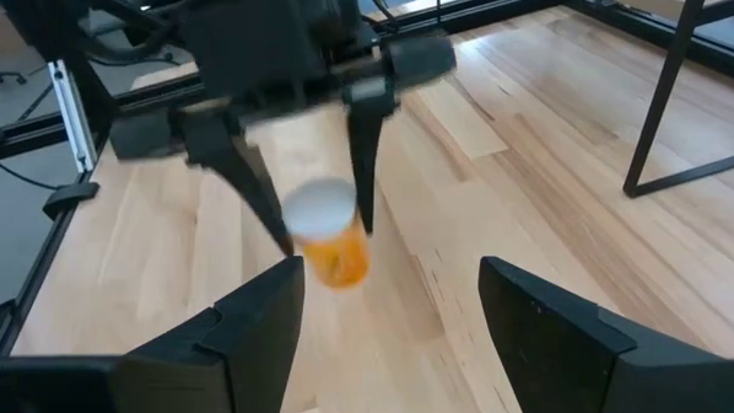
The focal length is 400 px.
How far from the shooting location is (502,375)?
243mm

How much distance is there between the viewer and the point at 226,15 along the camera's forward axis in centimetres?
15.2

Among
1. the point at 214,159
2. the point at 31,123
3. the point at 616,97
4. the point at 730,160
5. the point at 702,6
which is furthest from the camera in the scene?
the point at 31,123

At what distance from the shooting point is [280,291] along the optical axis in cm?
8.2

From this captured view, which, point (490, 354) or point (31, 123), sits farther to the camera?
point (31, 123)

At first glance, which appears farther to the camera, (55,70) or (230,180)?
(55,70)

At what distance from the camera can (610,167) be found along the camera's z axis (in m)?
0.353

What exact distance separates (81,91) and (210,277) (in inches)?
15.52

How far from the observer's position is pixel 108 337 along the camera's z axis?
312mm

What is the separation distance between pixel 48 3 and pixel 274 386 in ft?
2.012

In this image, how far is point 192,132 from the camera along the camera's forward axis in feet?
0.658

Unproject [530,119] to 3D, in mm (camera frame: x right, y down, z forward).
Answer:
(174, -92, 424)

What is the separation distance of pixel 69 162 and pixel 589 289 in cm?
62.5

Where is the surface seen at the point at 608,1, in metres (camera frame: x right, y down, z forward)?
(0.336, -0.285, 0.552)

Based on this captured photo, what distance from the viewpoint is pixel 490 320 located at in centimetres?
10.0

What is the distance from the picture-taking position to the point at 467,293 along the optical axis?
288 mm

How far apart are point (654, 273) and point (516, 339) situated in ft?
0.821

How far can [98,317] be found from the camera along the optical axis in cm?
32.8

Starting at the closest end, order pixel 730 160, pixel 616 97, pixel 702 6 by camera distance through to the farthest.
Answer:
pixel 702 6 → pixel 730 160 → pixel 616 97

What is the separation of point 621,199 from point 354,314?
0.236 metres

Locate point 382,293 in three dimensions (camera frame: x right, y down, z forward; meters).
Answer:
(0.011, 0.065, 0.300)

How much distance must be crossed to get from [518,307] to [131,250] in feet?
1.299

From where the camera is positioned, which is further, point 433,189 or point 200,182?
point 200,182
